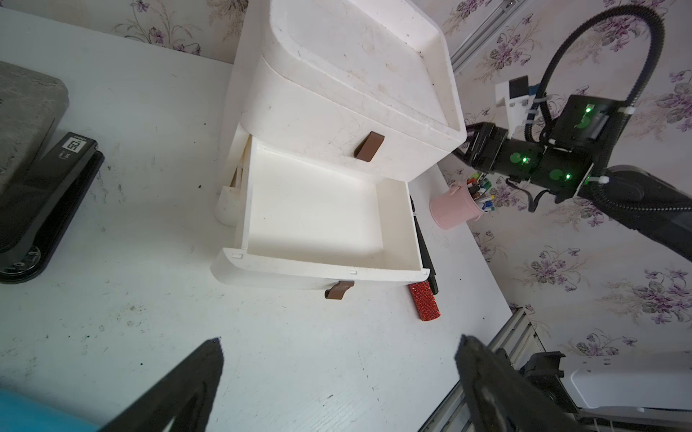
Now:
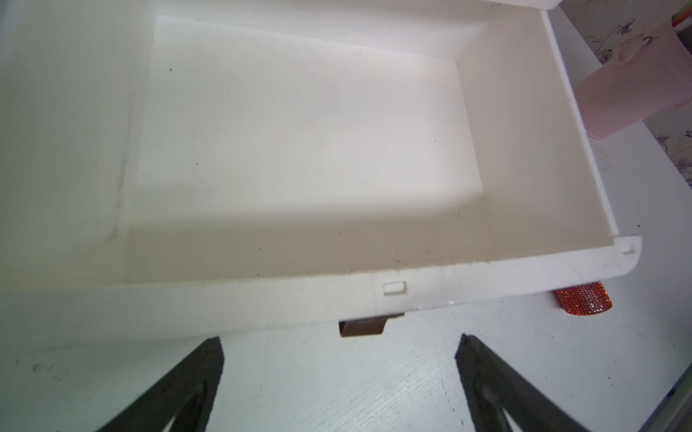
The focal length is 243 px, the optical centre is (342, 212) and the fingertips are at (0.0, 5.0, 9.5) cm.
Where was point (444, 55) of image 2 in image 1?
[371, 181]
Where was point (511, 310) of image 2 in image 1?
[395, 317]
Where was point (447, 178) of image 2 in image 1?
[368, 239]
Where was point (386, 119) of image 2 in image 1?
[346, 210]
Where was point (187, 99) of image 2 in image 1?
[265, 189]
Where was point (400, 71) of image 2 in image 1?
[353, 189]
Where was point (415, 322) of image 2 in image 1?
[346, 319]
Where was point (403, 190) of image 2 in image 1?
[350, 244]
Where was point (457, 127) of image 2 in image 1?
[375, 218]
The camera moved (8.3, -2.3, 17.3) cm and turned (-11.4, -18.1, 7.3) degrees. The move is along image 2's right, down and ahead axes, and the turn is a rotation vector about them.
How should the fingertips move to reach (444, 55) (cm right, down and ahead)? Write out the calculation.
Same point in image 1: (371, 181)
Lens distortion: small, but non-square pixels can throw off triangulation
Depth ~ 18.5 cm
Right of the camera ~ 7.8 cm
Down from the camera ~ -11.2 cm
From the fingertips = (right, down, depth) - fingertips = (7.8, -11.2, 18.5) - (0.0, 5.0, 9.5) = (7.8, -16.2, 9.0) cm
Would closing now pinch that exact spot? no
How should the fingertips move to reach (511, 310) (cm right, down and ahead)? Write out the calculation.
Same point in image 1: (395, 317)
Lens distortion: small, but non-square pixels can throw off triangulation
Depth ~ 25.3 cm
Right of the camera ~ 17.7 cm
Down from the camera ~ 9.5 cm
From the fingertips = (right, down, depth) - fingertips = (17.7, 9.5, 25.3) - (0.0, 5.0, 9.5) = (17.7, 4.5, 15.8) cm
Would closing now pinch that exact spot? no
